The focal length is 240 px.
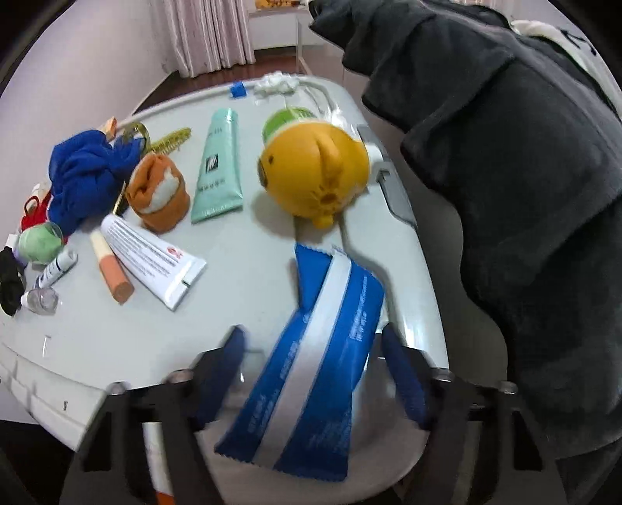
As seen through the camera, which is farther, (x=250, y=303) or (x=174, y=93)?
(x=174, y=93)

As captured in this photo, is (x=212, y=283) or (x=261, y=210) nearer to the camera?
(x=212, y=283)

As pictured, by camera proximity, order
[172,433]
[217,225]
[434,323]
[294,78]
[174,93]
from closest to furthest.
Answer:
[172,433], [434,323], [217,225], [294,78], [174,93]

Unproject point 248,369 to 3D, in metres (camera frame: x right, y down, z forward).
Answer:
(-0.035, 0.054, 0.119)

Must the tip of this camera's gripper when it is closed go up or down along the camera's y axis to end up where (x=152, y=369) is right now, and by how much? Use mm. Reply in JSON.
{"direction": "down", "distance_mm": 26}

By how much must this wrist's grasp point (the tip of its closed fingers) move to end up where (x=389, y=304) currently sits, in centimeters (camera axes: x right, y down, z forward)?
(4.4, -1.6, 0.5)

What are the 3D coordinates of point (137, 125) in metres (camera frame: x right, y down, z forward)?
(-0.184, -0.152, 0.165)

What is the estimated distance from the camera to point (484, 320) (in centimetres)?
14.3

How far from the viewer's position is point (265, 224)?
0.160 metres

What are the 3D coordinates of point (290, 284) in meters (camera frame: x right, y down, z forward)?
(-0.013, 0.009, 0.141)

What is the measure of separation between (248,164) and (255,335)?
144mm

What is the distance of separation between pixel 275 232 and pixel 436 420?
139 millimetres

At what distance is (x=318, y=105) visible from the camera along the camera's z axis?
0.232 meters

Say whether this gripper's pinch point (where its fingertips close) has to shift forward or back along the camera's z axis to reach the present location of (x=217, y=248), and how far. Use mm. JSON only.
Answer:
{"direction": "forward", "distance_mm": 24}

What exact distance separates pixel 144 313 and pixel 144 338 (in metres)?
0.018

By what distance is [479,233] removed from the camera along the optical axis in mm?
149

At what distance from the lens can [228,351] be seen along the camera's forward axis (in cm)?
8.8

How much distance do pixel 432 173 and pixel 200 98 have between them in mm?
327

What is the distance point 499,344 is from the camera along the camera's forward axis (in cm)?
13.0

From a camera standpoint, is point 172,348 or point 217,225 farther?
point 217,225

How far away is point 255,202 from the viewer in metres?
0.169

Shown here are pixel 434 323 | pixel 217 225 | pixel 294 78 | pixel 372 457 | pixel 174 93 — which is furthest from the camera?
pixel 174 93

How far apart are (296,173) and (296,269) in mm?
58

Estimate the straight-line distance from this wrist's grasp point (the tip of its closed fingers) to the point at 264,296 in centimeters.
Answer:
3.7

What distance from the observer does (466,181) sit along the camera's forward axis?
157 millimetres

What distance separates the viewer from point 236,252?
152 millimetres

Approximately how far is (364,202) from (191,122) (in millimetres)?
247
